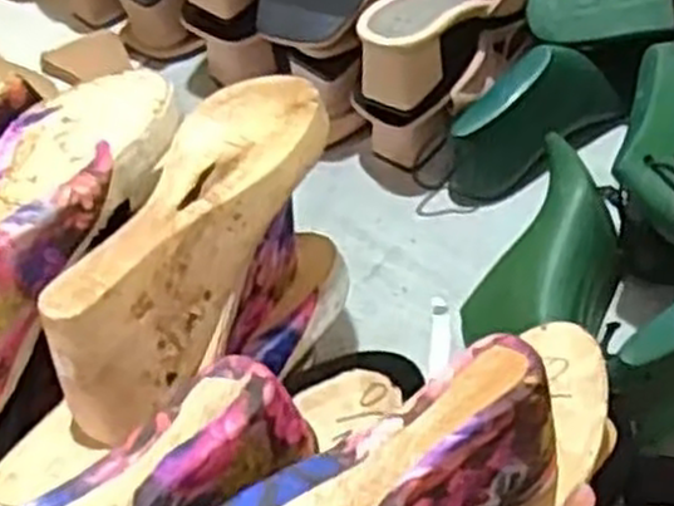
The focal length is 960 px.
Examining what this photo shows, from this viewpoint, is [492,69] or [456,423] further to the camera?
[492,69]

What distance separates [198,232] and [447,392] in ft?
0.533

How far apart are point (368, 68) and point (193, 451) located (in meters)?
0.379

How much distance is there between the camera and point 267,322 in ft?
1.865

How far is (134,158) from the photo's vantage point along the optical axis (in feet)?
1.670

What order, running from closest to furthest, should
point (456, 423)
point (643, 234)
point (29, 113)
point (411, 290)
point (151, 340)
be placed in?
point (456, 423)
point (151, 340)
point (29, 113)
point (643, 234)
point (411, 290)

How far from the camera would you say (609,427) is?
1.701 ft

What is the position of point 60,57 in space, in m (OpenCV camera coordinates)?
(-0.251, -0.179, 0.898)

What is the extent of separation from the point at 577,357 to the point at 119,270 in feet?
0.778

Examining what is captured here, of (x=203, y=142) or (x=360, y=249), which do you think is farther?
(x=360, y=249)

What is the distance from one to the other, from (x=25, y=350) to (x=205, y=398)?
137mm

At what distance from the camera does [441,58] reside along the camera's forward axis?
702 millimetres

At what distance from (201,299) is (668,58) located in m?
0.340

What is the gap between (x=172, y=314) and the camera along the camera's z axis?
1.619 feet

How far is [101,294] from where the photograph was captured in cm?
46.5

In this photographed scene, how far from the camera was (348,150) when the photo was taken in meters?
0.794

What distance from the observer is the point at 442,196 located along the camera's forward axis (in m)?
0.759

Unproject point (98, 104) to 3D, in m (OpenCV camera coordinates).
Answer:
(-0.132, -0.082, 0.546)

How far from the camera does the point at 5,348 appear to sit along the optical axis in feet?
1.641

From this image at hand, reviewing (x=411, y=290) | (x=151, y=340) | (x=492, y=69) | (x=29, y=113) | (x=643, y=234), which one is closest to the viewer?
(x=151, y=340)

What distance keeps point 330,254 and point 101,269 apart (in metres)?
0.183

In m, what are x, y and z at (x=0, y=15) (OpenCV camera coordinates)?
(-0.328, -0.232, 0.967)

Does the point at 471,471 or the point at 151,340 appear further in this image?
the point at 151,340
